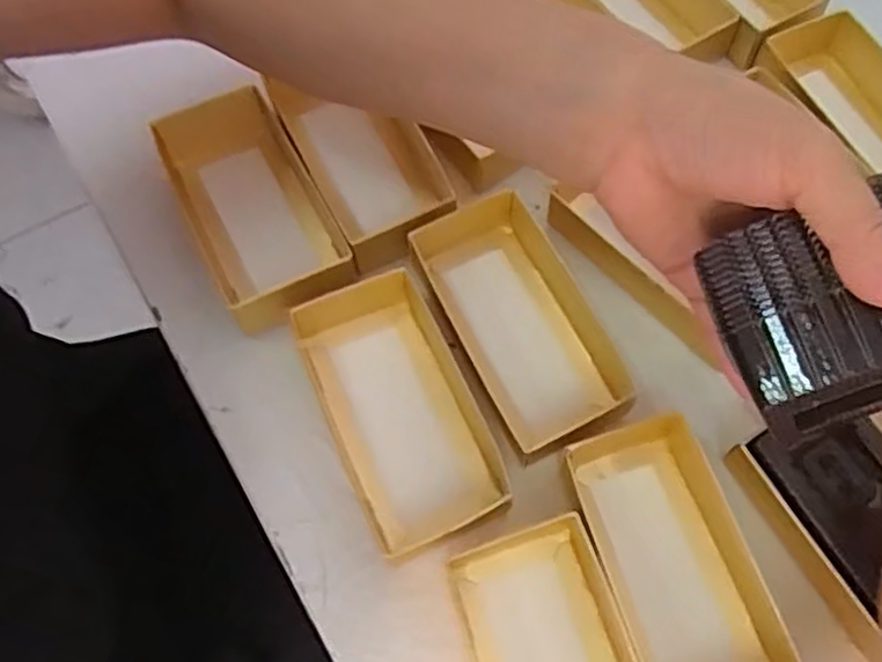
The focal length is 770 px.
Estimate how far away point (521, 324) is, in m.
0.34
